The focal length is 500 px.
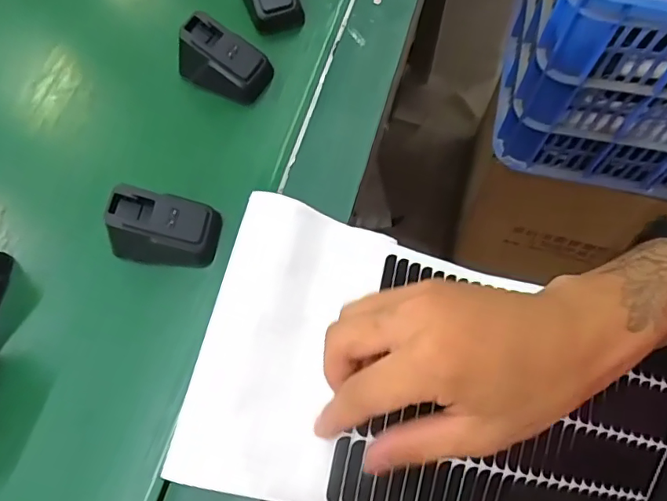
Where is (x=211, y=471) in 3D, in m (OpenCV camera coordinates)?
(-0.063, 0.114, 0.260)

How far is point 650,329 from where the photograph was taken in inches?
9.38

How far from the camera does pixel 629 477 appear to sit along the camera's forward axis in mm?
341

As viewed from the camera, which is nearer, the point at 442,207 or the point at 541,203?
the point at 541,203

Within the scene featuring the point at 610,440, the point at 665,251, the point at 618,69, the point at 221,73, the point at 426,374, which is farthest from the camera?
the point at 618,69

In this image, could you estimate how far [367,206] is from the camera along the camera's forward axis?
1.114 meters

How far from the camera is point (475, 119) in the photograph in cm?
120.6

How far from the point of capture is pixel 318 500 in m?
0.277

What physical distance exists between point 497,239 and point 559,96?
0.368 metres

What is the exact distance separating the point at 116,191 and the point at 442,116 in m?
1.023

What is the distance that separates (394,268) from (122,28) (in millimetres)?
1232

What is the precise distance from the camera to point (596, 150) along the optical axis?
2.188ft

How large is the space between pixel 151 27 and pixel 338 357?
1.277 m

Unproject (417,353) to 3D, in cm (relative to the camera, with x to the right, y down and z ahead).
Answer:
(3.6, 4.4, 21.7)

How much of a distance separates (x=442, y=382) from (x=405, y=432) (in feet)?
0.151

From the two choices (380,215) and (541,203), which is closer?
(541,203)

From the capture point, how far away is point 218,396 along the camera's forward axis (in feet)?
0.895

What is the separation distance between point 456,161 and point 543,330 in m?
0.990

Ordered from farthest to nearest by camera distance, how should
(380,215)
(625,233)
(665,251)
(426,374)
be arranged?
(380,215), (625,233), (665,251), (426,374)

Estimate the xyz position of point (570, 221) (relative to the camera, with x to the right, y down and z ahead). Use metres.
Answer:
(0.391, -0.047, 0.832)

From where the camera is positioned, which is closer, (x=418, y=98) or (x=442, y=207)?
(x=442, y=207)

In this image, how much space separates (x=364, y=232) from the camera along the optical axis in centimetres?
33.6

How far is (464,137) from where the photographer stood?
3.898 feet
